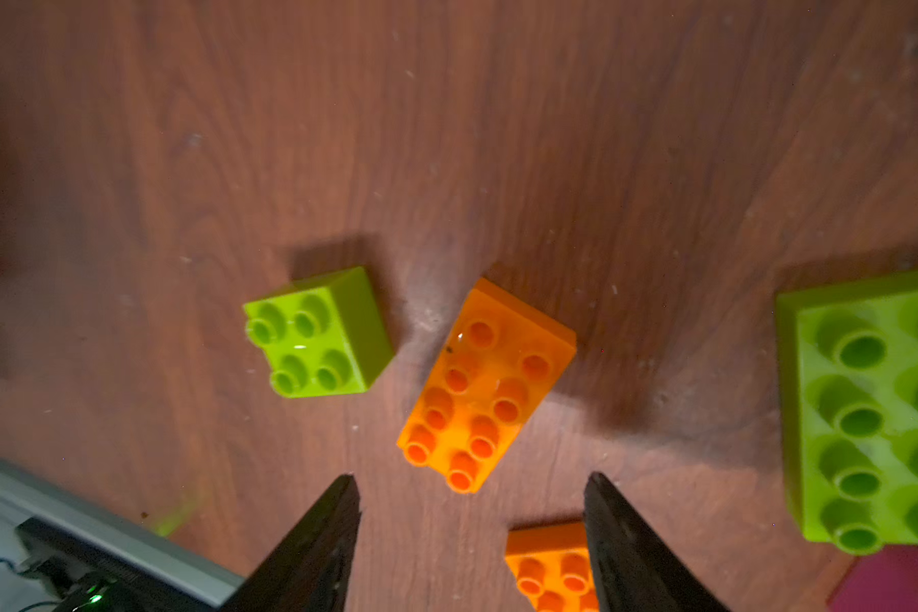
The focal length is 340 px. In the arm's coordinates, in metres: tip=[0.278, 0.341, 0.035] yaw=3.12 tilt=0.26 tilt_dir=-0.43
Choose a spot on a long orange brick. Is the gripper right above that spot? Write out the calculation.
Long orange brick: pixel (488, 387)
Where the gripper would land: (485, 465)
Gap right in the picture ≈ -0.001 m
Gap up in the picture ≈ 0.024 m
Picture right, in the arm's axes = (cos(yaw), sin(yaw)) = (cos(3.12), sin(3.12)) = (-1.000, 0.022)
Picture up, in the arm's axes = (-sin(yaw), cos(yaw)) = (-0.022, -1.000)
Move = gap right * picture right + gap up * picture up = -0.001 * (-1.000, 0.022) + 0.024 * (-0.022, -1.000) = (0.000, -0.024) m
Goal = tip + move = (0.278, 0.341) + (0.000, -0.024) = (0.278, 0.317) m
Distance to move = sqrt(0.000^2 + (-0.024)^2) = 0.024 m
Lined up (within 0.02 m)? 0.024 >= 0.02, so no
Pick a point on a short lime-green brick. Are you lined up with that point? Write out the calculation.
Short lime-green brick: pixel (317, 333)
Where the gripper would land: (485, 465)
Gap right in the picture ≈ -0.047 m
Gap up in the picture ≈ 0.040 m
Picture right, in the arm's axes = (cos(yaw), sin(yaw)) = (cos(3.12), sin(3.12)) = (-1.000, 0.022)
Picture up, in the arm's axes = (-sin(yaw), cos(yaw)) = (-0.022, -1.000)
Move = gap right * picture right + gap up * picture up = -0.047 * (-1.000, 0.022) + 0.040 * (-0.022, -1.000) = (0.046, -0.041) m
Goal = tip + move = (0.278, 0.341) + (0.046, -0.041) = (0.324, 0.300) m
Distance to move = sqrt(0.046^2 + (-0.041)^2) = 0.062 m
Lined up (within 0.02 m)? 0.062 >= 0.02, so no
